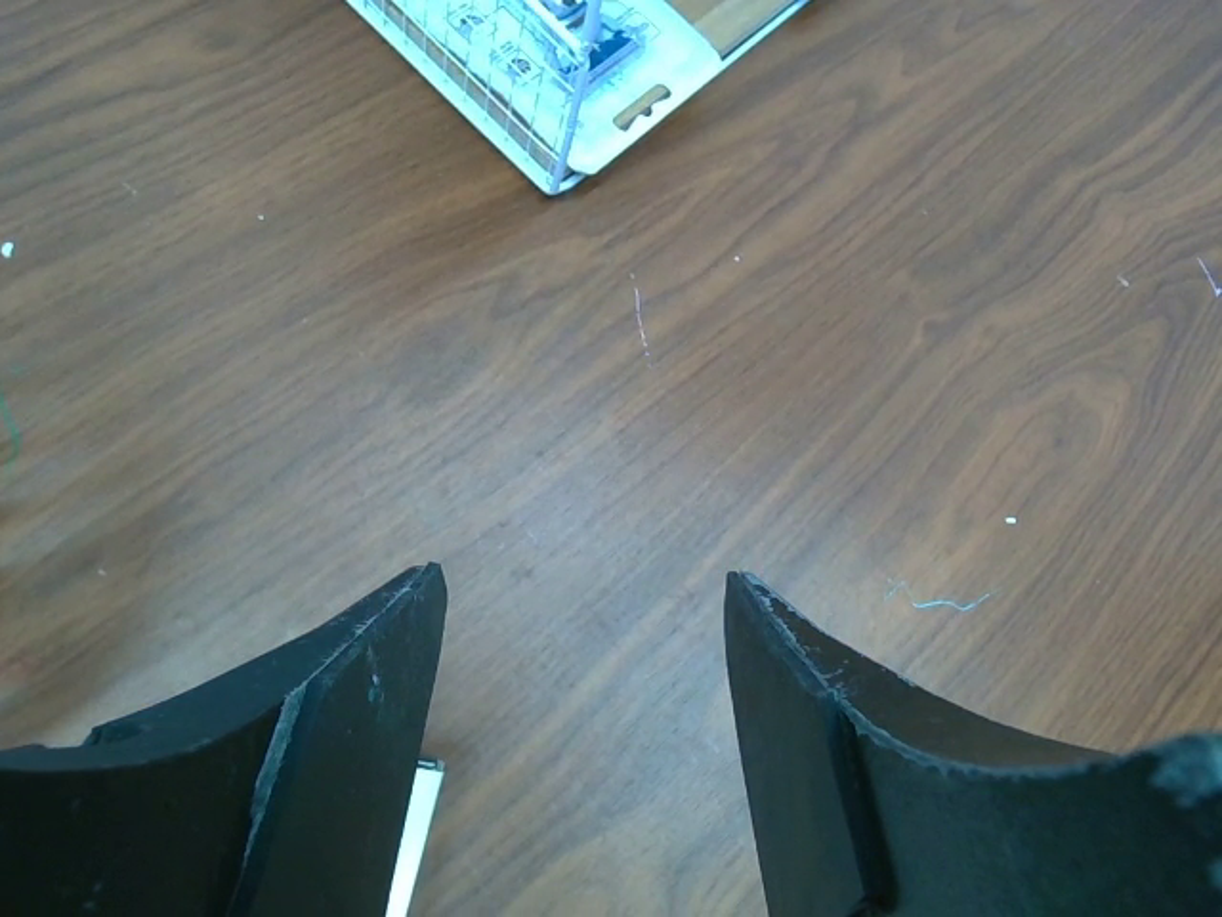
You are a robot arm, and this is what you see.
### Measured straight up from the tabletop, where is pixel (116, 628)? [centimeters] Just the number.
0.0

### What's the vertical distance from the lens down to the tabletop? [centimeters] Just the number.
28.7

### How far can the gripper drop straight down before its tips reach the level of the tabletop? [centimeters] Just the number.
14.0

